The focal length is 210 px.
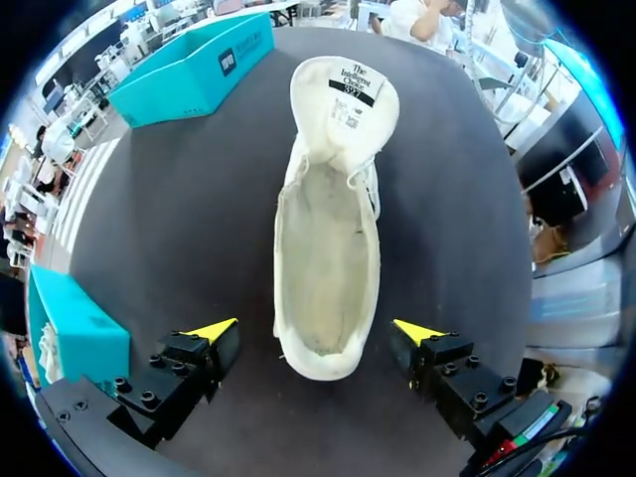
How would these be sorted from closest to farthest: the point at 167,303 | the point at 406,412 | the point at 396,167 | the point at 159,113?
the point at 406,412 < the point at 167,303 < the point at 396,167 < the point at 159,113

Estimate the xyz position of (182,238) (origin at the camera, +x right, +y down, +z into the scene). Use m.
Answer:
(-0.182, -0.007, 0.245)

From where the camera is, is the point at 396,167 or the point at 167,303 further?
the point at 396,167

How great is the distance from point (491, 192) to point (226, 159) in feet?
1.459

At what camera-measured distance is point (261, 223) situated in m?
0.250

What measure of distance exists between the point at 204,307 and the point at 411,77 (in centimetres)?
63.3

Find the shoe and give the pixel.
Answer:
[328,239]

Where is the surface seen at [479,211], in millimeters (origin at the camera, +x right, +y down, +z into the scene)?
(257, -51, 254)

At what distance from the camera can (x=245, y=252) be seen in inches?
9.43

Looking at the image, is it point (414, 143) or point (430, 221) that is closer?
point (430, 221)

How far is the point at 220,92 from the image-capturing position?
303 millimetres

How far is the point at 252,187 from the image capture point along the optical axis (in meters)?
0.264

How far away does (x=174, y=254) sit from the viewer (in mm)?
238

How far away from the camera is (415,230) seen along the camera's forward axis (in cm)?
24.6

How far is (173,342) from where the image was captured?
0.064 m

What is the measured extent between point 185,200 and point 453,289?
1.278ft

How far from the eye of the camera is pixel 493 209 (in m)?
0.256

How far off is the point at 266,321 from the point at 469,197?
1.111 ft
